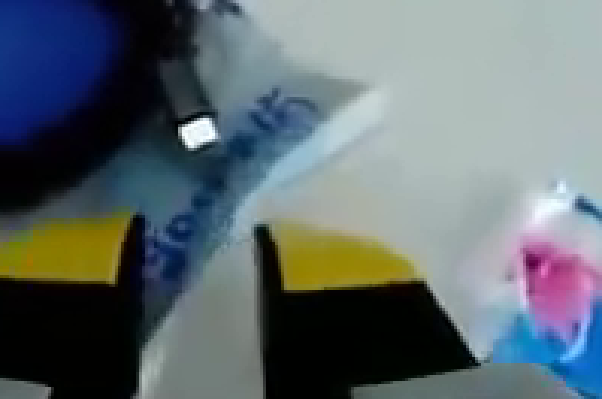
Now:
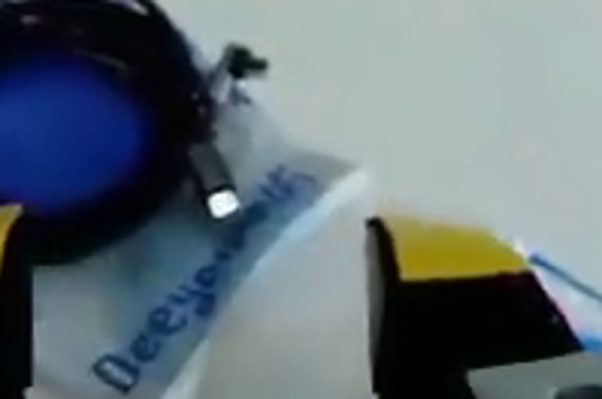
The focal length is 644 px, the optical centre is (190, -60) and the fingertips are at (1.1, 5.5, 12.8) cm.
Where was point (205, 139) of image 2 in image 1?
[181, 56]
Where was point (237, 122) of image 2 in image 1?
[222, 34]
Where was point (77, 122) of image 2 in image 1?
[38, 37]
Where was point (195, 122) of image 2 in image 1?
[168, 34]
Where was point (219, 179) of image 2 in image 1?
[195, 106]
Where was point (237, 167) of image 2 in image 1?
[220, 90]
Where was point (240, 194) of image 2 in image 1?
[221, 123]
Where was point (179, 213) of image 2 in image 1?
[150, 143]
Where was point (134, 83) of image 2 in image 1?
out of view
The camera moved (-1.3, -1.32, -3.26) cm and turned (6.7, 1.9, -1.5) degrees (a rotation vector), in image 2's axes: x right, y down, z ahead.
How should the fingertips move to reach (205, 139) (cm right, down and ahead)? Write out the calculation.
Match in image 1: (181, 56)
Lens distortion: small
Corrected for the turn = (181, 56) rotated by (-6.7, -1.9, 1.5) degrees = (155, 135)
Parallax in x = 155 - 205 = -50 px
Pixels from centre = 155 - 190 = -35 px
Depth = (focal length * move right - pixels from centre * move ahead) / parallax = (644 * (-1.3) - (-35) * (-3.26)) / (-50) = (-837.2 - 114.1) / (-50) = -951.3 / (-50) = 19.0 cm
Right of the camera ≈ 0.5 cm
Down from the camera ≈ 6.1 cm
From the fingertips = (right, down, depth) - fingertips = (0.5, 6.1, 19.0) - (1.1, 5.5, 12.8) = (-0.6, 0.6, 6.2) cm
Between the fingers? no
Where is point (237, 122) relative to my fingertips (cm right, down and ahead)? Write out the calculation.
Match in image 1: (222, 34)
Lens distortion: small
Corrected for the turn = (222, 34) rotated by (-6.7, -1.9, 1.5) degrees = (198, 113)
Parallax in x = 198 - 237 = -39 px
Pixels from centre = 198 - 190 = 8 px
Depth = (focal length * move right - pixels from centre * move ahead) / parallax = (644 * (-1.3) - 8 * (-3.26)) / (-39) = (-837.2 - (-26.08)) / (-39) = -811.12 / (-39) = 20.8 cm
Right of the camera ≈ 1.6 cm
Down from the camera ≈ 6.1 cm
From the fingertips = (right, down, depth) - fingertips = (1.6, 6.1, 20.8) - (1.1, 5.5, 12.8) = (0.5, 0.6, 8.0) cm
Between the fingers? no
